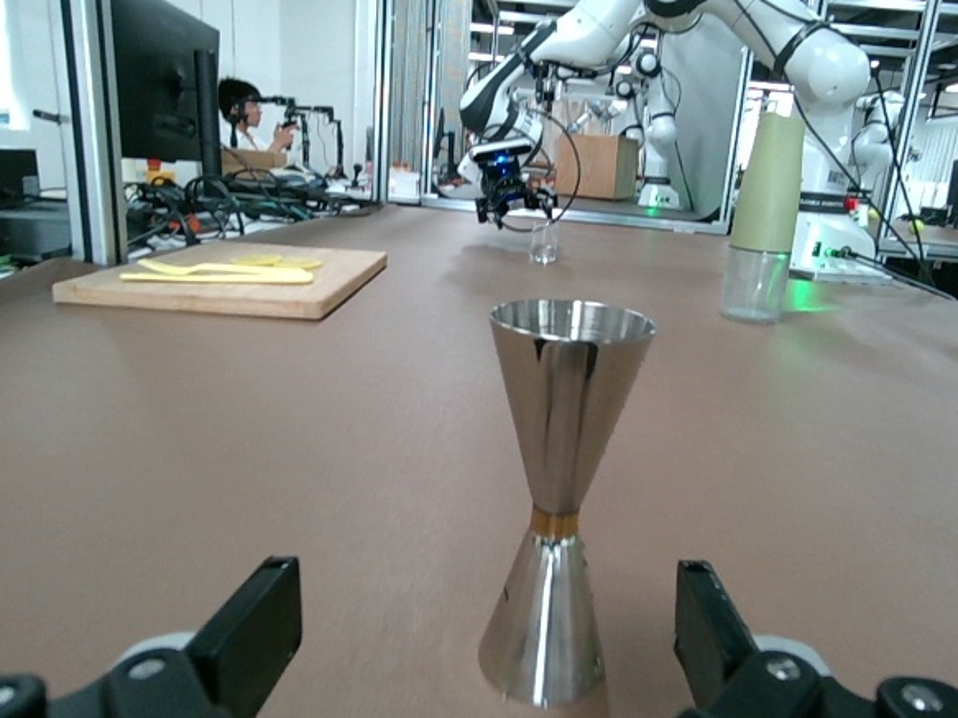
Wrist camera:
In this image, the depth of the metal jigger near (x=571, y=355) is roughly 16.0 cm.
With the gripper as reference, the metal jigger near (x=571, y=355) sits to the right.
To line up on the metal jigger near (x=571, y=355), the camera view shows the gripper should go up.
